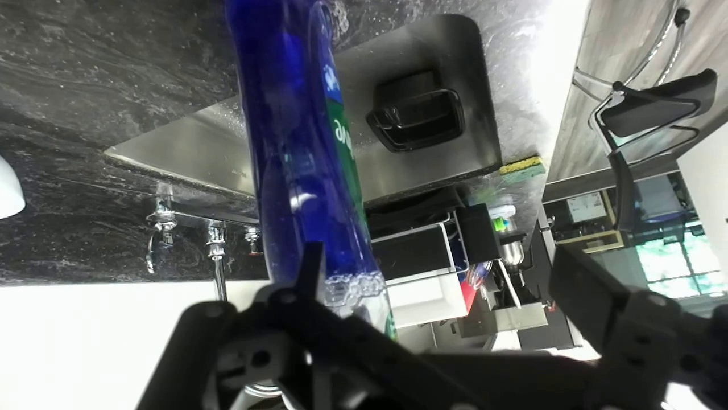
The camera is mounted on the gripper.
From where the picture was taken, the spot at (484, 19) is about 12.6 in away.
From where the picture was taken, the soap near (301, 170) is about 7.4 in away.
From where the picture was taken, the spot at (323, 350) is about 3.6 in away.
